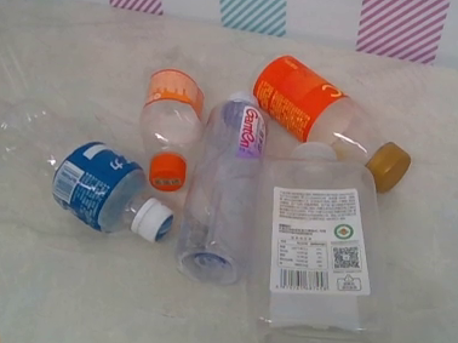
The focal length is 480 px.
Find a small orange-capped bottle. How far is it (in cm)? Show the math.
Position in the image: (171, 124)
Opposite edges: (140, 129), (198, 144)
Size in the image = √((198 − 140)² + (144 − 129)²) = 60 px
Physical size ≈ 5.2 cm
Distance from the camera = focal length × physical size ÷ size in the image = 480 × 5.2 ÷ 60 = 41.6 cm
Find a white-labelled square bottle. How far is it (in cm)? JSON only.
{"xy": [316, 257], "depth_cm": 30.5}
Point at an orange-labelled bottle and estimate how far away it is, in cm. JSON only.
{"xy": [314, 110], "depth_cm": 40.3}
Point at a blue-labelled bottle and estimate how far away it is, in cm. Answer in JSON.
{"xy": [90, 189], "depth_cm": 35.7}
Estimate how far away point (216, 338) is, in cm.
32.3
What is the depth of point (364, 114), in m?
0.407
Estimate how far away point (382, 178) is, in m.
0.376
